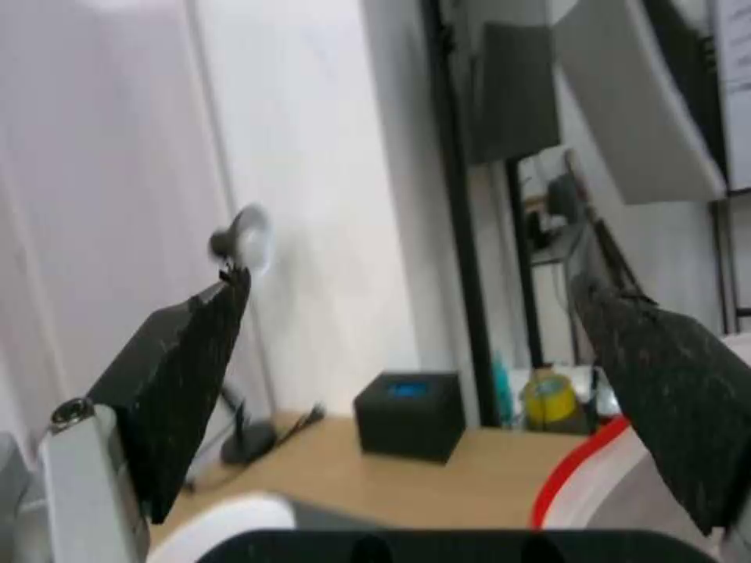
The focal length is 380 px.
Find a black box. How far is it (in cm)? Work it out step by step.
Pixel: (407, 413)
Opposite edges: (355, 415), (463, 418)
Span in the image = √((463 - 355)² + (418 - 415)²) = 108 px
True span ≈ 22.8 cm
Distance = focal length · true span / span in the image = 380 · 22.8 / 108 = 80.2 cm
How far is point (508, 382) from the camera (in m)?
1.05
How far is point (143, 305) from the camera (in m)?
0.99
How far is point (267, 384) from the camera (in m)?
1.17
